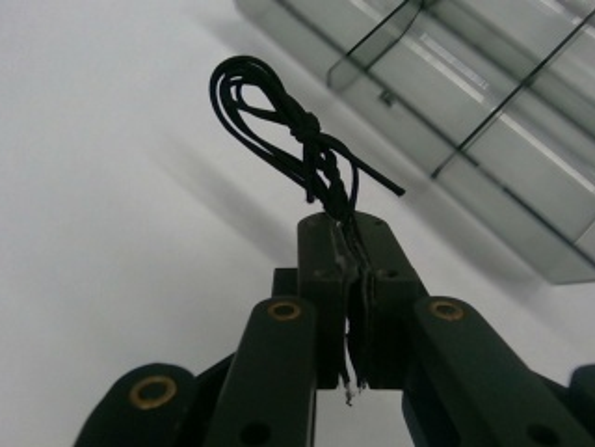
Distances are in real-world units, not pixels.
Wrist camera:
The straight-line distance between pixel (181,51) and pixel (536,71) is 16.8 centimeters.
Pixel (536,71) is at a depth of 18.0 centimeters.
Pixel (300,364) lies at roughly 6.0 centimeters from the camera.
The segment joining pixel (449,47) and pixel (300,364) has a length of 17.8 centimeters.
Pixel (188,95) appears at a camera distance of 19.4 centimeters.
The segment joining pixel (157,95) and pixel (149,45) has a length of 2.9 centimeters.
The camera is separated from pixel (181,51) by 20.0 centimeters.
